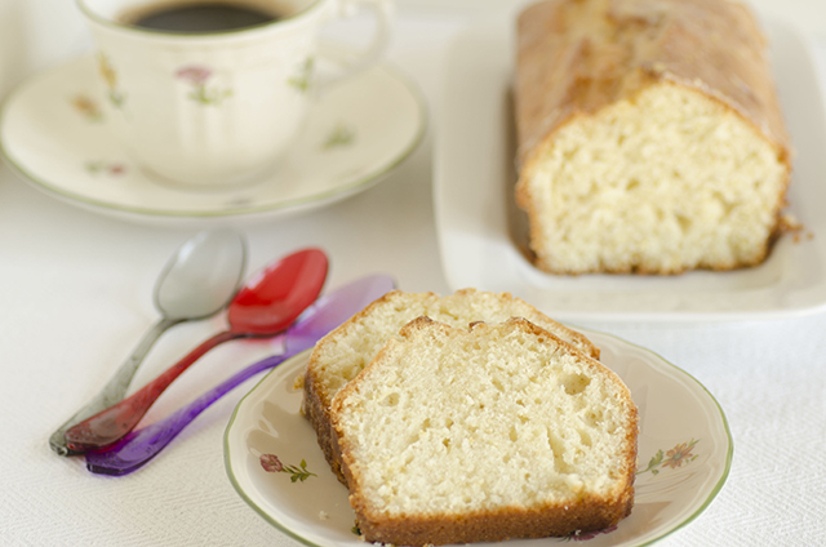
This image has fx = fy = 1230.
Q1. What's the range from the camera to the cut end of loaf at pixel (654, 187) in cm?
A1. 44.2 cm

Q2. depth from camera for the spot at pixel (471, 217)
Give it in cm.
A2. 44.7 cm

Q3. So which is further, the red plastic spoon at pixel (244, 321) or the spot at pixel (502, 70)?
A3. The spot at pixel (502, 70)

